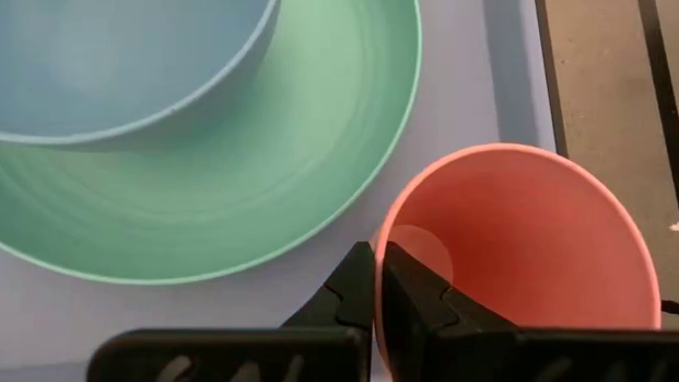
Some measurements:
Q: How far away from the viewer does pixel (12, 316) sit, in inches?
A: About 6.7 in
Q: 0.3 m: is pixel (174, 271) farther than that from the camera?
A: Nope
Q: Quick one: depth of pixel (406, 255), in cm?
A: About 9.4 cm
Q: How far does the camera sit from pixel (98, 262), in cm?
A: About 15.3 cm
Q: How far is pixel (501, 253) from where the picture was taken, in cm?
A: About 14.5 cm
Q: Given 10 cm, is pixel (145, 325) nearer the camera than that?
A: Nope
